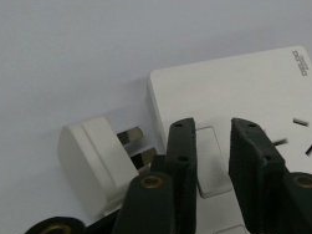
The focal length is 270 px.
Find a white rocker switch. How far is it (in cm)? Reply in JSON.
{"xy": [209, 168], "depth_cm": 11.5}
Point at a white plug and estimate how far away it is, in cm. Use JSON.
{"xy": [90, 161], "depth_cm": 9.7}
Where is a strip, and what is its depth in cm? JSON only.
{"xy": [261, 96], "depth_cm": 13.0}
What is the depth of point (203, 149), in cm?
11.7
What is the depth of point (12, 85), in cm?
13.8
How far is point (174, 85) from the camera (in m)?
0.125
